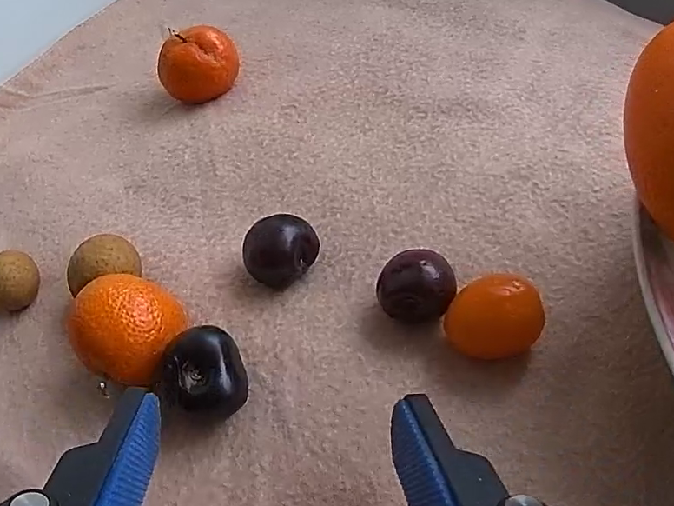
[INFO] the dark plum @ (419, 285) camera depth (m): 0.150
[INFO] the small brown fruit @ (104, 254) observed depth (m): 0.180
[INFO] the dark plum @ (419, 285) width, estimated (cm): 2.4
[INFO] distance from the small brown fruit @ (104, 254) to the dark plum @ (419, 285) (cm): 10.5
